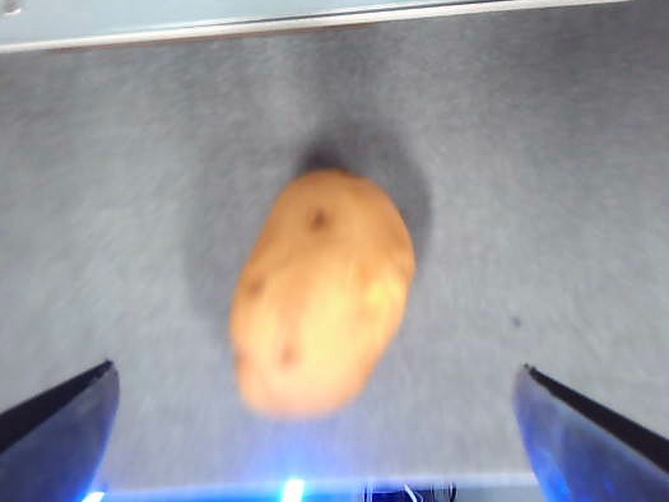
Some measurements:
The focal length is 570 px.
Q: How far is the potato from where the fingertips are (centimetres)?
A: 6.4 cm.
